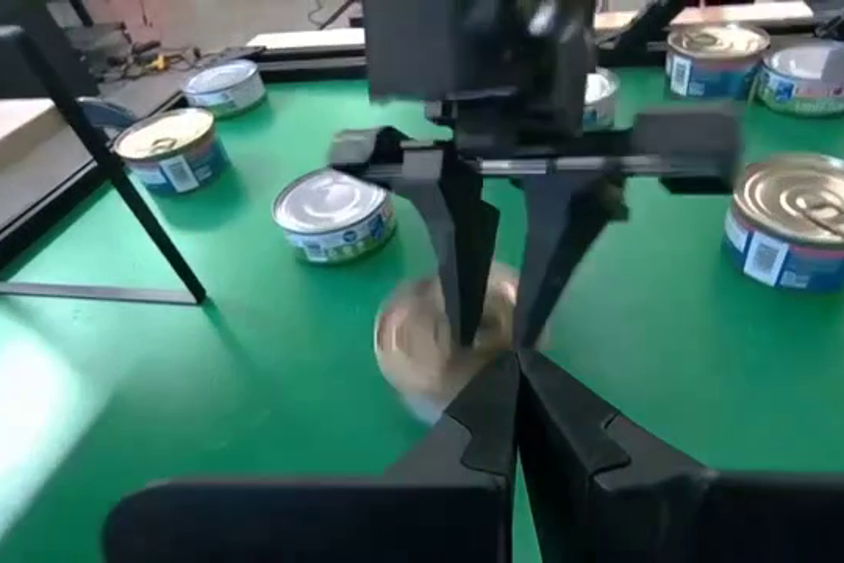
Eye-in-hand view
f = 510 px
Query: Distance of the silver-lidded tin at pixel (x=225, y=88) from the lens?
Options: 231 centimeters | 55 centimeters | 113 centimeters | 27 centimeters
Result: 55 centimeters
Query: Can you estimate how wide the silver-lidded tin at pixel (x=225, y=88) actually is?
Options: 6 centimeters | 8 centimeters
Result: 8 centimeters
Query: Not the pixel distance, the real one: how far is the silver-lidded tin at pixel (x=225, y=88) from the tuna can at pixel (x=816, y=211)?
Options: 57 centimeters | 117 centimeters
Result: 57 centimeters
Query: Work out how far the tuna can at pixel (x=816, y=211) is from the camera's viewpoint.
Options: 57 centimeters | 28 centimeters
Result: 28 centimeters
